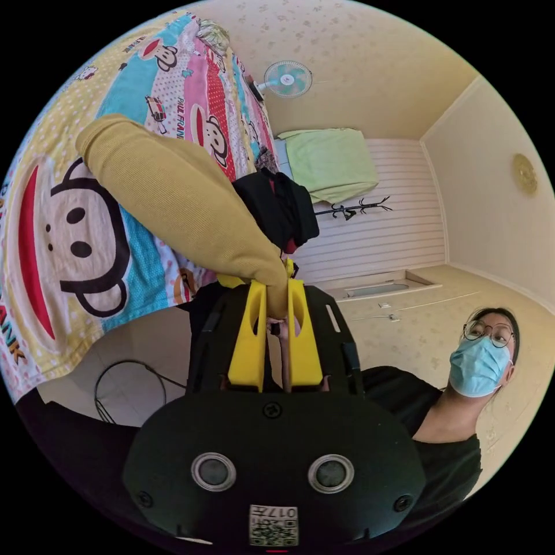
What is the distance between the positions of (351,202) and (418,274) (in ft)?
4.472

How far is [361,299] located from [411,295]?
0.510m

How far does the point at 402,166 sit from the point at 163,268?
9.518 feet

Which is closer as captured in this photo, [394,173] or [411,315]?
[411,315]

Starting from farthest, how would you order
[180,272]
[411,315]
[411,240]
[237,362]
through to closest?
[411,240]
[411,315]
[180,272]
[237,362]

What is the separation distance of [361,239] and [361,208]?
1.406 feet

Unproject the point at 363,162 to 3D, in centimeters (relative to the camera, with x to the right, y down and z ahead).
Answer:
(99.8, -144.7, 148.6)

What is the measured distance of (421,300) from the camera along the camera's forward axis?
3.588ft

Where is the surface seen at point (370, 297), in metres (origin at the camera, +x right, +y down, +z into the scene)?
(0.908, 0.139, 1.497)

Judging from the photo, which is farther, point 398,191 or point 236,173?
point 398,191

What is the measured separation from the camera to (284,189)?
595mm

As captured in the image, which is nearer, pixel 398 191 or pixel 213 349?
pixel 213 349

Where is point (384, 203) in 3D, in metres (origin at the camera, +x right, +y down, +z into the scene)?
(1.451, -1.106, 1.831)

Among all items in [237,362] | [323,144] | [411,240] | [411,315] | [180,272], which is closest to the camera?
[237,362]

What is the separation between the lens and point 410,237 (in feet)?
6.206

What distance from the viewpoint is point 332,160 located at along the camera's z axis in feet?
4.996

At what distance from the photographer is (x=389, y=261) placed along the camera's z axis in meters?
2.086

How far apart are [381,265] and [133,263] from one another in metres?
2.612

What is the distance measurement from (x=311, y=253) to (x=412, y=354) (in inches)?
74.72

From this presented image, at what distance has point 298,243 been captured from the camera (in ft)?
2.292

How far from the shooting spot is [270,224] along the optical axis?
48.6 cm

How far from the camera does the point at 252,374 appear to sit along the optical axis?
6.3 cm

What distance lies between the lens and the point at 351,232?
2.082 metres
